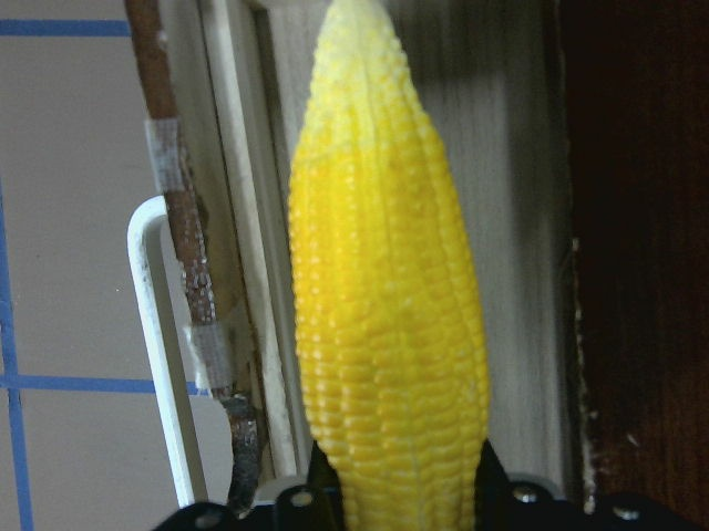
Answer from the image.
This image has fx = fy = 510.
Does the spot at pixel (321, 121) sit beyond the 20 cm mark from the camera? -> No.
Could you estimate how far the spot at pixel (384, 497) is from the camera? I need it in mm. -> 122 mm.
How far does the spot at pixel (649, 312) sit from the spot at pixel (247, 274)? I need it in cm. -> 12.4 cm.
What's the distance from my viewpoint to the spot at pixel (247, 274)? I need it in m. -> 0.181 m.
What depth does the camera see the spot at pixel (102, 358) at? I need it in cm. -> 36.3 cm.
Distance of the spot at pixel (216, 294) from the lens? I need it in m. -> 0.156 m.
